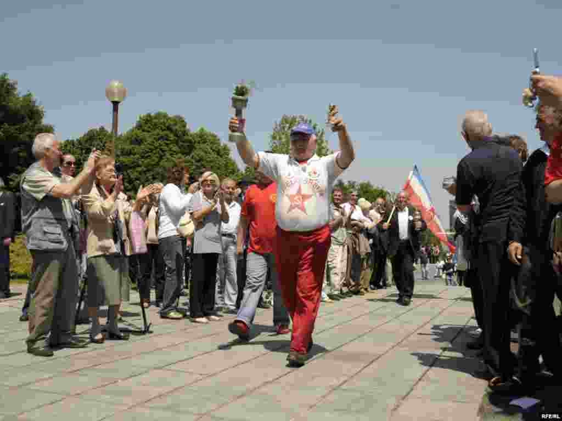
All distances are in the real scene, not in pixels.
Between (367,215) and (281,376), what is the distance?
404 inches

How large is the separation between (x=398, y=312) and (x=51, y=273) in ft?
19.5

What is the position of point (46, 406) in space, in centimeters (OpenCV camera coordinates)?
(-161, 134, 408)

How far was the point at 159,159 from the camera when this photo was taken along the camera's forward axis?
1954 inches

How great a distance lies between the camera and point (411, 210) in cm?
1199

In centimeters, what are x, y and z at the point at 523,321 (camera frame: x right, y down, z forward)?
(178, 81, 436)

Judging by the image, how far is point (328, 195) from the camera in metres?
6.22

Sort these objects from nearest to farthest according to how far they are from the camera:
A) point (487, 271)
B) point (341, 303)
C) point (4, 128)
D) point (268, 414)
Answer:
point (268, 414) < point (487, 271) < point (341, 303) < point (4, 128)

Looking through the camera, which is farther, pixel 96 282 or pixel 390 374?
pixel 96 282

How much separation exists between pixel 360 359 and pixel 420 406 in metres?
1.68

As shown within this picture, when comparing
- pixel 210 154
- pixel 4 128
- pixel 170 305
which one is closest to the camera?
pixel 170 305

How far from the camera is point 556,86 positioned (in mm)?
3285

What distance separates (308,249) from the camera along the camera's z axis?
6.06 meters

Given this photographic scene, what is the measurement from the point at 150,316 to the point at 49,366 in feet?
12.0

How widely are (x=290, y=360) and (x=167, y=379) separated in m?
1.18

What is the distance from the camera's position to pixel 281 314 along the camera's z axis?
7660 millimetres

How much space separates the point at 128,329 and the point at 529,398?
196 inches

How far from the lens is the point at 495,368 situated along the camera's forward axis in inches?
181

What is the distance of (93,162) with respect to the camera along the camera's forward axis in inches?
242

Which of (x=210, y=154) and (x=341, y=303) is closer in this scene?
(x=341, y=303)

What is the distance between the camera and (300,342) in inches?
223

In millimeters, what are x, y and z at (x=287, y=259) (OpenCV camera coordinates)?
(65, 502, 6152)
